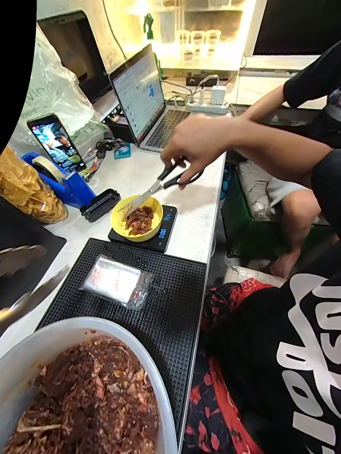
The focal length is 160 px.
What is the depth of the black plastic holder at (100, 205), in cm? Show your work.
Edges: (83, 216), (118, 193)
Actual size across the view ≈ 12.0 cm
Apparent size = √((118 - 83)² + (216 - 193)²) = 42 px
Depth = focal length × actual size / apparent size = 160 × 12.0 / 42 = 45.7 cm
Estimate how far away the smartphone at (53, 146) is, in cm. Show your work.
Edges: (39, 117), (78, 172)
Actual size across the view ≈ 20.2 cm
Apparent size = √((78 - 39)² + (172 - 117)²) = 67 px
Depth = focal length × actual size / apparent size = 160 × 20.2 / 67 = 48.2 cm
